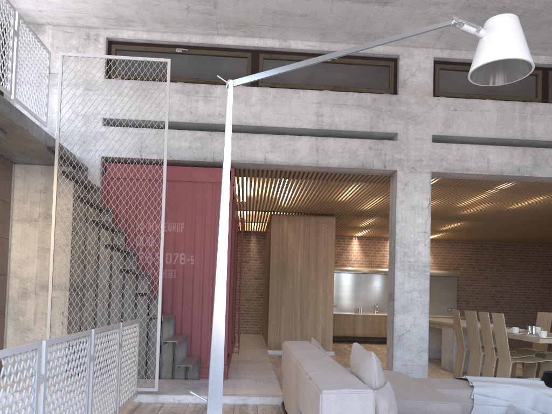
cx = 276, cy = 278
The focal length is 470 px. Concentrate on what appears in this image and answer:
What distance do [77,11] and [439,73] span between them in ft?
17.4

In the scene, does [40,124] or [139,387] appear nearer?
[139,387]

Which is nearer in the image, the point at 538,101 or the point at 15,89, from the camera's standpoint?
the point at 15,89

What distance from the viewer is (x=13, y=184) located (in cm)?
666

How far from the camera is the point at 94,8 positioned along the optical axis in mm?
6360

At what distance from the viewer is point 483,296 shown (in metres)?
15.2

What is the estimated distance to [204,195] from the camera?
6968mm

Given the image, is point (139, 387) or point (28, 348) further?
point (139, 387)

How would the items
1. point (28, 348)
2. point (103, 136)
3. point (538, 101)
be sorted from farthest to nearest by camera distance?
point (538, 101) > point (103, 136) > point (28, 348)

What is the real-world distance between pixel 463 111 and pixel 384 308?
8.17m

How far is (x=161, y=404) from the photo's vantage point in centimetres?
564

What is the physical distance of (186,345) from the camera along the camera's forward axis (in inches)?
266

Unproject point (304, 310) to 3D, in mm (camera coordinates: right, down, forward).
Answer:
(646, 731, 10792)

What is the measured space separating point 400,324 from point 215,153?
368 centimetres

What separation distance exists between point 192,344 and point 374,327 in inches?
318

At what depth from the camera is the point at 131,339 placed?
5356mm

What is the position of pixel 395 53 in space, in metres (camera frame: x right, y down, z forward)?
(1.80, -3.37, 7.08)

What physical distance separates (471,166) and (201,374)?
200 inches

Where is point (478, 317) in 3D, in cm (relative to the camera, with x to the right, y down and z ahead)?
(648, 127, 1512)

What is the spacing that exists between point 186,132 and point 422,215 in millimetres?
3677

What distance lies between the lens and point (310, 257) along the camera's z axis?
10.8 meters

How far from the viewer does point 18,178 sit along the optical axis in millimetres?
6693

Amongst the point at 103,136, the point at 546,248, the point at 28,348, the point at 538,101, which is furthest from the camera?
the point at 546,248
